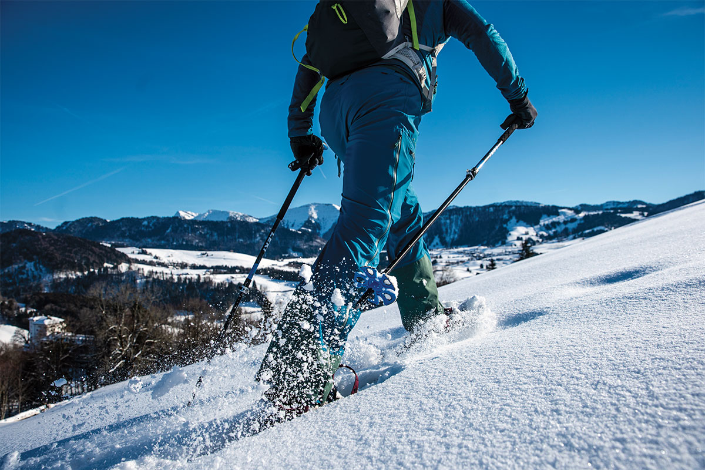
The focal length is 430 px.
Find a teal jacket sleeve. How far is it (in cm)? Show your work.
Position in the image: (298, 97)
Endpoints: (298, 135), (307, 56)
Apparent size = sqrt((307 - 298)^2 + (135 - 56)^2) = 80 px
Real size: about 27.5 cm
Distance from the camera = focal length * real size / apparent size = 430 * 27.5 / 80 = 147.8 cm
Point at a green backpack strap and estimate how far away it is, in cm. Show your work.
Position in the image: (310, 68)
Endpoints: (299, 31), (307, 107)
Apparent size = sqrt((307 - 299)^2 + (107 - 31)^2) = 76 px
Real size: about 25.4 cm
Distance from the camera = focal length * real size / apparent size = 430 * 25.4 / 76 = 143.7 cm
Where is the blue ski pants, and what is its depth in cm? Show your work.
Position in the image: (359, 232)
Endpoints: (308, 405), (398, 71)
Apparent size = sqrt((398 - 308)^2 + (405 - 71)^2) = 346 px
Real size: about 88.6 cm
Distance from the camera = focal length * real size / apparent size = 430 * 88.6 / 346 = 110.1 cm
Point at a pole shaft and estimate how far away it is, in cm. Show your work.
Position in the image: (251, 275)
Endpoints: (188, 405), (302, 170)
Apparent size = sqrt((302 - 188)^2 + (405 - 170)^2) = 261 px
Real size: about 88.1 cm
Distance from the camera = focal length * real size / apparent size = 430 * 88.1 / 261 = 145.1 cm
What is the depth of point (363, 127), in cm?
113.4
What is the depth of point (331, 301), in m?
1.057
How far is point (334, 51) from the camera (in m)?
1.191
